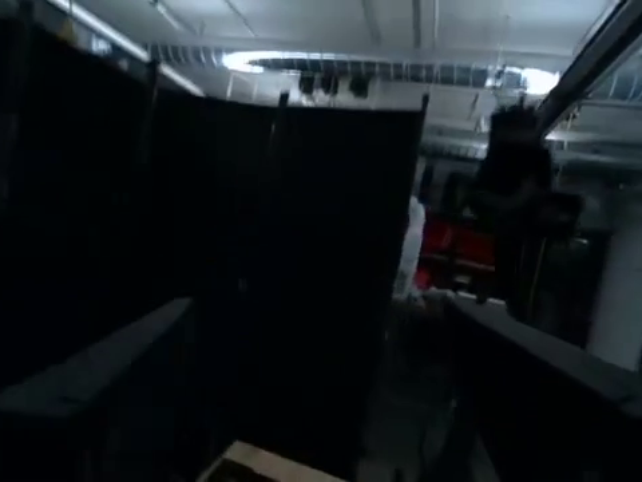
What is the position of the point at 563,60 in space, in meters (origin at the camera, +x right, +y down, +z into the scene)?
(1.897, -1.414, 3.561)

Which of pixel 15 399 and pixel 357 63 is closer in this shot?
pixel 15 399

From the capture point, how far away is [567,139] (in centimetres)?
447.7

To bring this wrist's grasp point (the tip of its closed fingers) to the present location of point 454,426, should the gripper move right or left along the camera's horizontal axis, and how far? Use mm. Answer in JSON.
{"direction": "right", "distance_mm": 199}

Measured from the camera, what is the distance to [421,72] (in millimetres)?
3897

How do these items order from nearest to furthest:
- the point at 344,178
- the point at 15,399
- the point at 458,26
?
the point at 15,399 < the point at 344,178 < the point at 458,26

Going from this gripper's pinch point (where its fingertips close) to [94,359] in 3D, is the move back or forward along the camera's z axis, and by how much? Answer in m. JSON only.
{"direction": "back", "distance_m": 0.042}

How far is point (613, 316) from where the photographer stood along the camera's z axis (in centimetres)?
453.3

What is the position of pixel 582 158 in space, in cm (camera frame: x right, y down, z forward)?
(265.9, -84.1, 464.6)

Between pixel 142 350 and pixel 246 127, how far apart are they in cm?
162.4

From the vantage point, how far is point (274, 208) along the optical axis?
1579mm

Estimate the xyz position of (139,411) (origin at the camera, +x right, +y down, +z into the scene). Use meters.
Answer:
(-0.031, 0.029, 0.072)

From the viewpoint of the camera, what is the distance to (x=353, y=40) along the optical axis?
13.044 feet

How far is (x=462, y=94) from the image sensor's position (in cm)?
425.3

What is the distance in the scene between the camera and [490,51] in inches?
146.22

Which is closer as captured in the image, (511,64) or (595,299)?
(511,64)

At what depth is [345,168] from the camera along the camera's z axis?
1499mm

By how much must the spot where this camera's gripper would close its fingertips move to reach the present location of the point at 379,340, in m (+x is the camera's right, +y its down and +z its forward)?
(0.187, 0.307, 1.330)

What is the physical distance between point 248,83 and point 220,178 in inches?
142.60

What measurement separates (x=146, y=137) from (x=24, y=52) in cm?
53.1

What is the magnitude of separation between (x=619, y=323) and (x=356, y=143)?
4305 millimetres

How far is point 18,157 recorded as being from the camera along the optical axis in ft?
4.165

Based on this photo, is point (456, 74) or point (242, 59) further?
point (242, 59)

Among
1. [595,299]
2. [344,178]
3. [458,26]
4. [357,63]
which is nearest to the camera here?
[344,178]

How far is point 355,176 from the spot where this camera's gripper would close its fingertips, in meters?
1.403

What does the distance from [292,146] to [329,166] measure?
0.535 feet

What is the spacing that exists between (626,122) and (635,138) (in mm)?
294
